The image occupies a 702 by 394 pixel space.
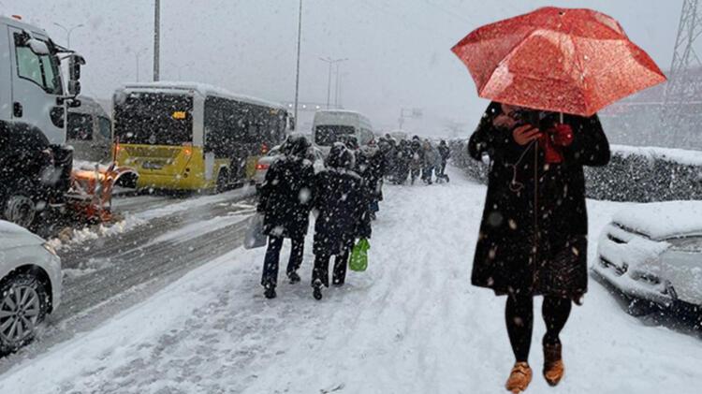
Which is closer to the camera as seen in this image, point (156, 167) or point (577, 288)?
point (577, 288)

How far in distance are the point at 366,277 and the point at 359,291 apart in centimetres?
69

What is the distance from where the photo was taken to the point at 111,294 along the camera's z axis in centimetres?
619

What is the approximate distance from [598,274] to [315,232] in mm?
3808

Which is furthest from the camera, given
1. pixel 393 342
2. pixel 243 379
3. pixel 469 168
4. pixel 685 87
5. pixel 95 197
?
pixel 685 87

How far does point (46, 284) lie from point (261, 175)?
11.3m

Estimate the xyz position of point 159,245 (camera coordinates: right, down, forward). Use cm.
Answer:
(-320, 81, 891)

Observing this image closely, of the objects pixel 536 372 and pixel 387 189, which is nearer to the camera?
pixel 536 372

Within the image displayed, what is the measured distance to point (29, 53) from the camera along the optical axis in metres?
8.41

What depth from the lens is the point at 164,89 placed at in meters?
15.6

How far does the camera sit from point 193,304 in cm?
579

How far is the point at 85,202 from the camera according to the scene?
33.5 feet

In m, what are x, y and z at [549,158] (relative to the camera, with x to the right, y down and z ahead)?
(1.04, -0.20, 2.79)

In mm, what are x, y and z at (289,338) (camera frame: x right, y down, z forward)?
(-576, 1328, 5012)

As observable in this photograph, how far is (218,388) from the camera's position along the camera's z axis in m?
3.98

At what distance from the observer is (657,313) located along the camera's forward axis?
6203mm

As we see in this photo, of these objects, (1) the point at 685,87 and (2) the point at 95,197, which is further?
(1) the point at 685,87

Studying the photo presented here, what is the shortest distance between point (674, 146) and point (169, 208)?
41.2 metres

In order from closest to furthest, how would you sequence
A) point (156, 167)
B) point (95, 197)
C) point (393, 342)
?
point (393, 342) < point (95, 197) < point (156, 167)

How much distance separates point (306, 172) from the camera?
244 inches

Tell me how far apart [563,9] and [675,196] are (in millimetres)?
12761

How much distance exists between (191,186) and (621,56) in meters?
14.2

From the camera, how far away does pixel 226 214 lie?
12.7 m
